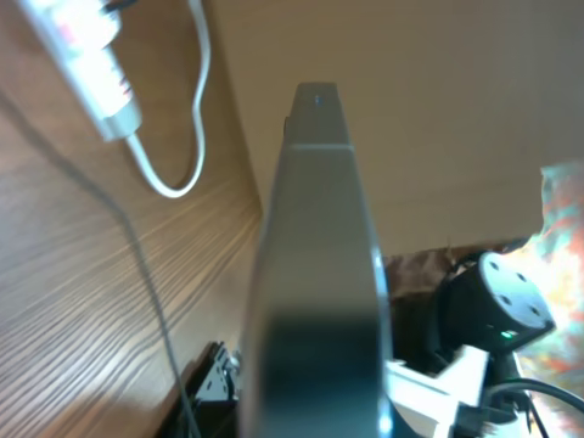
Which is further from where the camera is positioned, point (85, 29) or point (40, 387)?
point (85, 29)

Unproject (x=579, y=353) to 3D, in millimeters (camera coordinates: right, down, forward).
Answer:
(1853, 866, 2394)

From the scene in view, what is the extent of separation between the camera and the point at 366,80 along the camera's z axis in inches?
33.21

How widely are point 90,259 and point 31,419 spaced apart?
155mm

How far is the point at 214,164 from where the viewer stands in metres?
0.76

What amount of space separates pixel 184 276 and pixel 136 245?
4.46 inches

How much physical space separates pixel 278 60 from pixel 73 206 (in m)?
0.59

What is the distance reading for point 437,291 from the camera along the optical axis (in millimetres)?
283

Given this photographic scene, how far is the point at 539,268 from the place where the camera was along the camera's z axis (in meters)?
2.32

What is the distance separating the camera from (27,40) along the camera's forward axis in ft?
1.31

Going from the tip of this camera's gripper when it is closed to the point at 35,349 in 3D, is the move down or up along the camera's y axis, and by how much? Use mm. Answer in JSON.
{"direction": "down", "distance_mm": 82}

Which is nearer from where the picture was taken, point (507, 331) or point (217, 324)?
point (507, 331)

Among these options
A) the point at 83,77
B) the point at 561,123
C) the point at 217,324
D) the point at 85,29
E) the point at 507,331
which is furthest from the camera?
the point at 561,123

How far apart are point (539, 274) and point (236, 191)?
2.25 m

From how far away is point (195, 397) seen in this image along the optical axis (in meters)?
0.07

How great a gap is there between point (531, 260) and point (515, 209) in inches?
69.05

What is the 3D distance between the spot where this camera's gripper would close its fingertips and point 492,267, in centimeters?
20.6

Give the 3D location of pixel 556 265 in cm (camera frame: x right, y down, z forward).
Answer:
(161.8, 28.6, 229.1)

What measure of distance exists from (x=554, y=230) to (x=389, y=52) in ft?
6.62

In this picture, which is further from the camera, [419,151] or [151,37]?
[419,151]

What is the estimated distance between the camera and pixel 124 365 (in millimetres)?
462

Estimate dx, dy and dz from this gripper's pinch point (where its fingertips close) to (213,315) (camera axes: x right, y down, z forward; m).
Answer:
(-0.137, 0.129, 0.579)

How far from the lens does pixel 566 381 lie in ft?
8.06

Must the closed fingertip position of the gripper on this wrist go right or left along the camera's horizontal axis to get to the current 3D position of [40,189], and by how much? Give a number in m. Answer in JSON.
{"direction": "left", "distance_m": 0.244}

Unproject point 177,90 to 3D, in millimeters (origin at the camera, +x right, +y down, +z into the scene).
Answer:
(-188, -212, 663)

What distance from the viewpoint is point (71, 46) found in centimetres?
40.7

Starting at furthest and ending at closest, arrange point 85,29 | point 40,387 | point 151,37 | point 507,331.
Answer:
point 151,37 → point 85,29 → point 40,387 → point 507,331
